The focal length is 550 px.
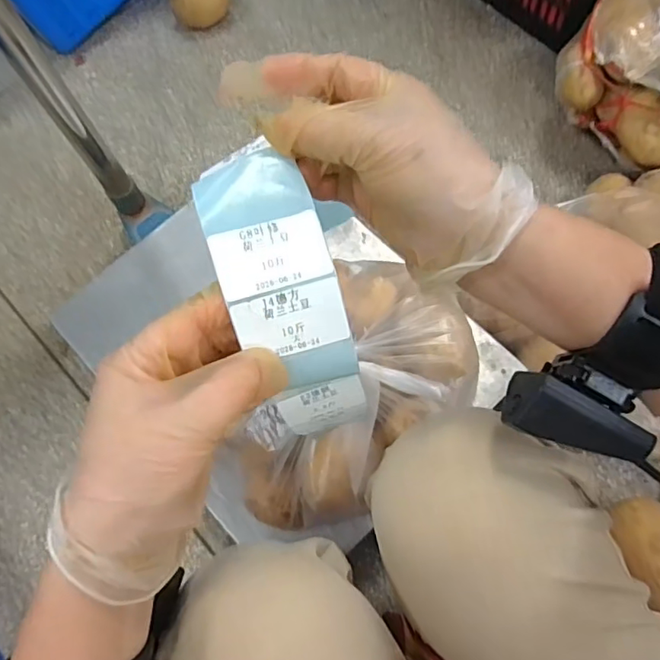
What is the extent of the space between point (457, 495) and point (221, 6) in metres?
1.030

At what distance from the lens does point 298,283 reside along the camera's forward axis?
25.1 centimetres

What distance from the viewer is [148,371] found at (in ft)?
0.790

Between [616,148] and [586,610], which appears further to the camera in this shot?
[616,148]

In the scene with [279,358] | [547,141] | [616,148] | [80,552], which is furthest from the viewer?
[547,141]

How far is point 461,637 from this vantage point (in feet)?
1.003

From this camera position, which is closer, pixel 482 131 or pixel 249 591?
pixel 249 591

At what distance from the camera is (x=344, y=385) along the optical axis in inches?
12.84

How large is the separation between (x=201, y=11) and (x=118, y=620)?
103.4 cm

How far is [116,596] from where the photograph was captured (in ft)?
0.731

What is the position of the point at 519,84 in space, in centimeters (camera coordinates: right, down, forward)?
(33.5, -42.7, 98.4)

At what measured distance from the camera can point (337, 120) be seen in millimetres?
241

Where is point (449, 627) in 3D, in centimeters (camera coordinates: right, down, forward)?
(7.0, 17.3, 30.9)

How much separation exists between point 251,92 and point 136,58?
93.1 cm

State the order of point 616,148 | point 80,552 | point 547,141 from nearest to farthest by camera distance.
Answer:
point 80,552, point 616,148, point 547,141

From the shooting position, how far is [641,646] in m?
0.284

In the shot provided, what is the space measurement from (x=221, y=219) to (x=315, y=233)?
42 millimetres

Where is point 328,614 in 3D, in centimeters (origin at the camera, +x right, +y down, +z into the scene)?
(0.0, 15.4, 29.1)

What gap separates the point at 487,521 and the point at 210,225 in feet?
0.654

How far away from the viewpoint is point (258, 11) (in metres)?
1.065

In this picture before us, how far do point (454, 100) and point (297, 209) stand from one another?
2.725ft

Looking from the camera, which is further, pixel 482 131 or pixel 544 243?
pixel 482 131

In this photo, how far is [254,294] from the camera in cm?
24.8
